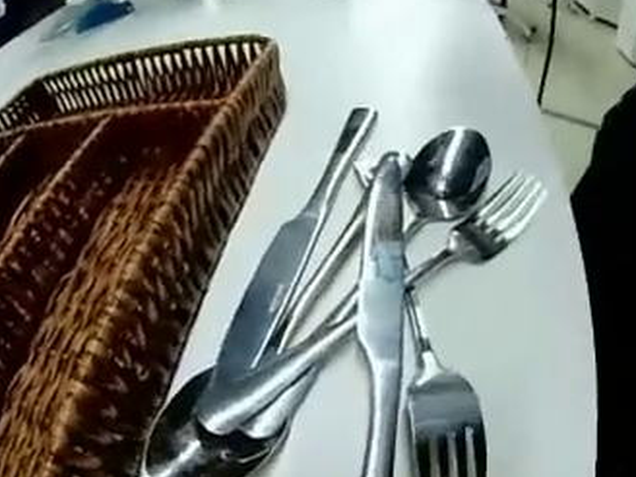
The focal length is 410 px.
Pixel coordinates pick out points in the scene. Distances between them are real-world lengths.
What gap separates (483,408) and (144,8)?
76.8 centimetres

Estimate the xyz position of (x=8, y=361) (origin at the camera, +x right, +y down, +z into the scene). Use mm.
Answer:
(-148, 52, 149)

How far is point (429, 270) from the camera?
0.596 ft

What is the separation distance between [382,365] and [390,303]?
28 mm

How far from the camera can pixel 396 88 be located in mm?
301

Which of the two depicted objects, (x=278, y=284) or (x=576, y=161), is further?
(x=576, y=161)

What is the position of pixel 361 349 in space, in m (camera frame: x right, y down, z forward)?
(0.018, 0.044, 0.158)

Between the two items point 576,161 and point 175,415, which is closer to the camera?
point 175,415

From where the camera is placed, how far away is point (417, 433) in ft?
0.43

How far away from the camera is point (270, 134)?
258mm

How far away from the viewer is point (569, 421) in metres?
0.13

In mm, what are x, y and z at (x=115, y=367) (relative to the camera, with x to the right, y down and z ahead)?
(-67, 41, 119)

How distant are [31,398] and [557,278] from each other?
259 mm

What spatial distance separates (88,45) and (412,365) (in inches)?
25.37

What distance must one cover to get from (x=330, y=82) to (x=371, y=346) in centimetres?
22.9

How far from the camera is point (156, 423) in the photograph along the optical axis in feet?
0.42

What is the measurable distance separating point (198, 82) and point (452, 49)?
0.24 meters

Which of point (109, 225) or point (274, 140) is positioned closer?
point (109, 225)

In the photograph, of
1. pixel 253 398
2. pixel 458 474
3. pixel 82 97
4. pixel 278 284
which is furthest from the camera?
pixel 82 97

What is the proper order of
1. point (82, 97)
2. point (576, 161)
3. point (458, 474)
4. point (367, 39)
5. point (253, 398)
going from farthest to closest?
point (576, 161), point (367, 39), point (82, 97), point (253, 398), point (458, 474)

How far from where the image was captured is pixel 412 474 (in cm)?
12.5

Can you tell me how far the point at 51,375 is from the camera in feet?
0.50

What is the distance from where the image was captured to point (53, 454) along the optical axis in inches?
3.41
